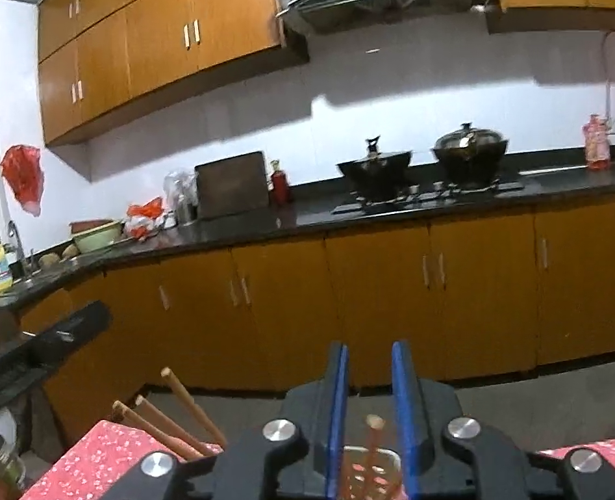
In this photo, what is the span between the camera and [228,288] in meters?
1.62

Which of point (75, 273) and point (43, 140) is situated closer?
point (75, 273)

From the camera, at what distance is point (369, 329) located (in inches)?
58.98

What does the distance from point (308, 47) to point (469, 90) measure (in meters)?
0.82

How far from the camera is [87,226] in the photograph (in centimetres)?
213.4

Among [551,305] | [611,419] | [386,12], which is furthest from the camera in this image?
[386,12]

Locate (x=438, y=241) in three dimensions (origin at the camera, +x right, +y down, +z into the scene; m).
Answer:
(0.452, -0.030, 1.335)

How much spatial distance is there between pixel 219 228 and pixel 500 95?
1450 mm

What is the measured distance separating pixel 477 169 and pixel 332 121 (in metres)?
0.77

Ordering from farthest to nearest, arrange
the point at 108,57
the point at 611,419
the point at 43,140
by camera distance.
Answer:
the point at 43,140, the point at 108,57, the point at 611,419

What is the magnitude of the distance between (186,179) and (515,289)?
170.9 cm

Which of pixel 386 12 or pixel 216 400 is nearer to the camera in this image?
pixel 386 12

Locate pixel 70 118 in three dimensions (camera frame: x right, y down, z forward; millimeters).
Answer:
(-1393, -743, 1918)

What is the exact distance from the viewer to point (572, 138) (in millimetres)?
1562

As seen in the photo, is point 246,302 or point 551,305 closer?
point 551,305

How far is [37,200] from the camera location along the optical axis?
1.97 metres

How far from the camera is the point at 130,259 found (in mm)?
1743

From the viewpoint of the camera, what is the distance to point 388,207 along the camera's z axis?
1438mm

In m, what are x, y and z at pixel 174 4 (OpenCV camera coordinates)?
(-0.681, -1.156, 1.574)

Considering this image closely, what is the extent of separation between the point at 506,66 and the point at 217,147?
1.55 metres

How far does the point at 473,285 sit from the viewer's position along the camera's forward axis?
52.86 inches

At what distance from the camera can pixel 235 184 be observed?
206.1 cm

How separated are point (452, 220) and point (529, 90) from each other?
89.8cm
